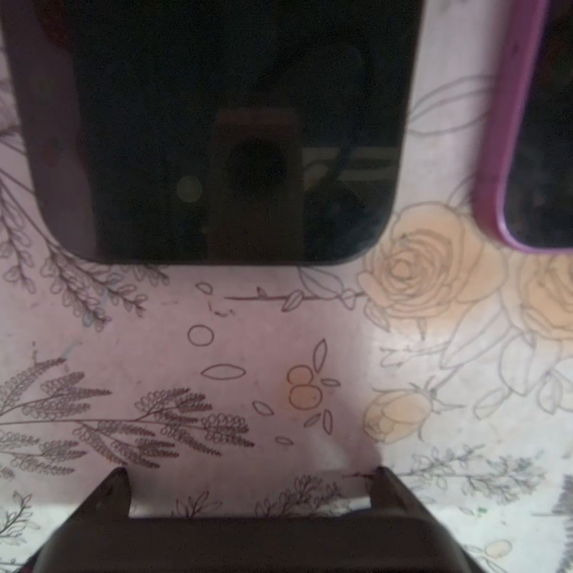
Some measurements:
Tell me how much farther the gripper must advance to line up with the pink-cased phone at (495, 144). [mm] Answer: 8 mm
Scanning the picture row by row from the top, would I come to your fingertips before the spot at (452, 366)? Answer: No
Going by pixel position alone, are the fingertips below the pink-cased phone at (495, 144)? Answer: Yes
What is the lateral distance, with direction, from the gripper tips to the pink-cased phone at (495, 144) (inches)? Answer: Right: 2.0 in
